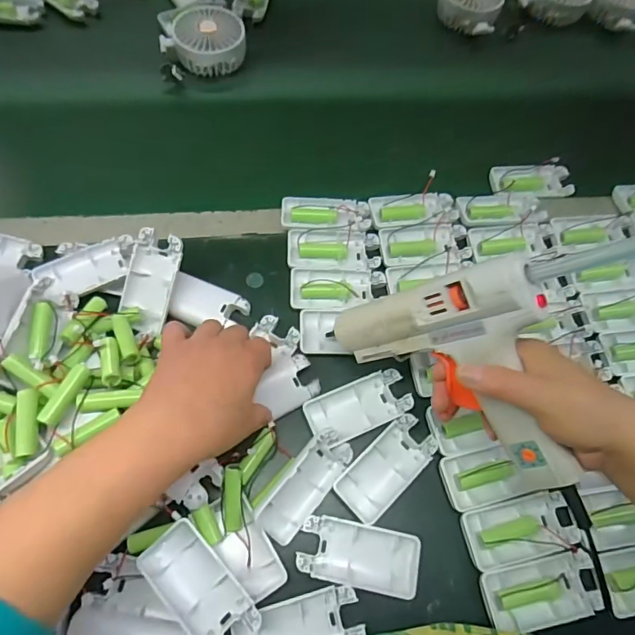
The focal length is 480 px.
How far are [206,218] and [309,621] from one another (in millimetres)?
389

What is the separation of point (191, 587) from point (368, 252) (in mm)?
335

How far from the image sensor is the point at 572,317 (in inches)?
19.00

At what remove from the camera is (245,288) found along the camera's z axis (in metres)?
0.48

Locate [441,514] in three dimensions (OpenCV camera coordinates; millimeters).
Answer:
(106, 167, 404)

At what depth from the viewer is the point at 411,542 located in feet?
1.27

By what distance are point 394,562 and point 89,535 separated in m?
0.24

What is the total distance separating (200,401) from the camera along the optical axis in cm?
31.1

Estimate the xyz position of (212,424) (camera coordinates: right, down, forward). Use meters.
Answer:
(-0.068, 0.069, 0.310)

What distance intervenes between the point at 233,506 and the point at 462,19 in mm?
695

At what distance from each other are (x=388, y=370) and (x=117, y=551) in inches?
10.49

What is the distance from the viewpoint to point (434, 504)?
16.03 inches

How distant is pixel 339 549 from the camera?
386 mm

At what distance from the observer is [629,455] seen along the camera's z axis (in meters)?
0.30

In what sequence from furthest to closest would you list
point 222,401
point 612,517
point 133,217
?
1. point 133,217
2. point 612,517
3. point 222,401

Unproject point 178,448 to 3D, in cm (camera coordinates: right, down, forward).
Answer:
(-8.5, 8.0, 29.2)

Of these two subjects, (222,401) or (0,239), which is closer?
(222,401)

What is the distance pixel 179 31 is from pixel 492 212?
0.43 m

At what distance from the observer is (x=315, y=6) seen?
677 mm

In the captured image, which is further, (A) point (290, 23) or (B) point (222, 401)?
(A) point (290, 23)

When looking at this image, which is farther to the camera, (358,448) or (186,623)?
(358,448)

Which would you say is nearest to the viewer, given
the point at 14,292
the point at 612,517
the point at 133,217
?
the point at 14,292

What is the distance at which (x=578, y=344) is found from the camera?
1.555 feet
